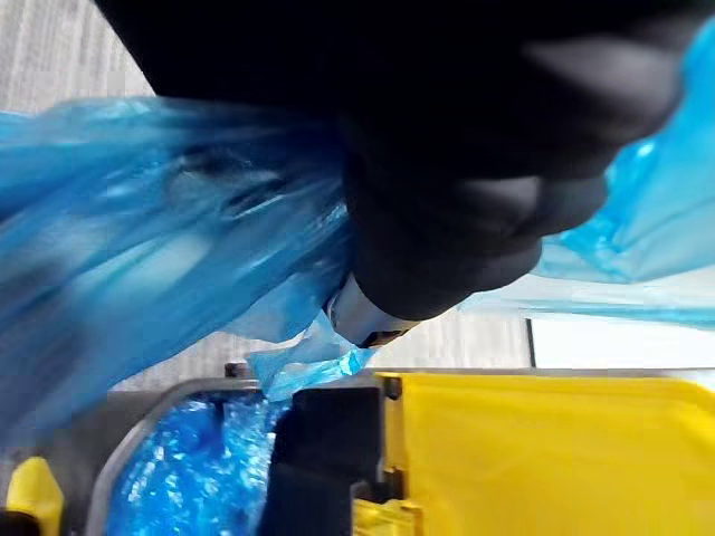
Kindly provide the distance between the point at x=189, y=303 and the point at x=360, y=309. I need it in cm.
6 cm
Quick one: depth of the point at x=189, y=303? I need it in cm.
12 cm
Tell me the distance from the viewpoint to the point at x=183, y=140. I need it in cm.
9 cm
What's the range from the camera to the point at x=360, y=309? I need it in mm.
120 mm
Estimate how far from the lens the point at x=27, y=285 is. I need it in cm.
9 cm
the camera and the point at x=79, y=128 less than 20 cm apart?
Yes
